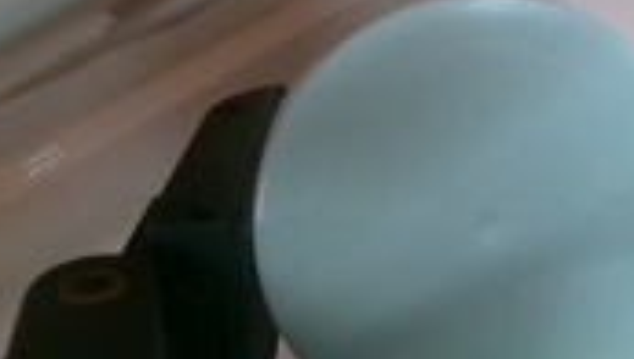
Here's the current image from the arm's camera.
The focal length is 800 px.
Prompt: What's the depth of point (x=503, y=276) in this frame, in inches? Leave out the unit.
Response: 3.0

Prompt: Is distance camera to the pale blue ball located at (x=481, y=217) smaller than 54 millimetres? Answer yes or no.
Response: No.

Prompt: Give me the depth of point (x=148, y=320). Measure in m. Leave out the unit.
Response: 0.068

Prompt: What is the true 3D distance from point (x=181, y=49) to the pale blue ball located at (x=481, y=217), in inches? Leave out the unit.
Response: 3.5

